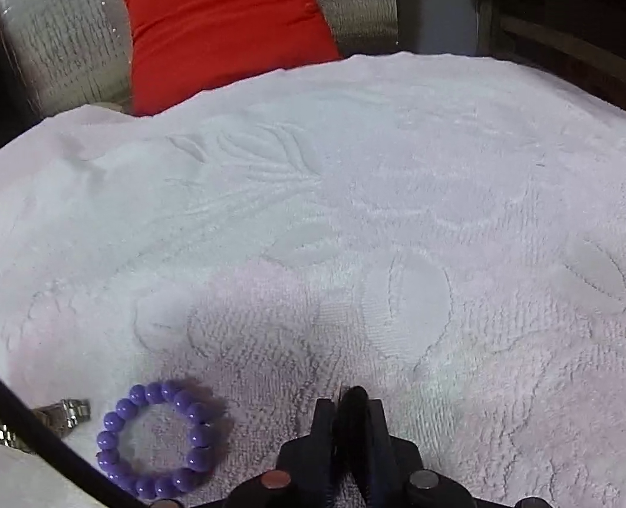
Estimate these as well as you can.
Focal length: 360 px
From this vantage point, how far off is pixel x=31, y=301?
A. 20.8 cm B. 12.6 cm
A
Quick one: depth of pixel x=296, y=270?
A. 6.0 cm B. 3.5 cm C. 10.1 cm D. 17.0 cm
D
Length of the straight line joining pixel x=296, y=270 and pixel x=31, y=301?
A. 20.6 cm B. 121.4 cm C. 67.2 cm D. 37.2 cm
A
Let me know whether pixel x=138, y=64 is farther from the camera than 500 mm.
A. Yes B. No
A
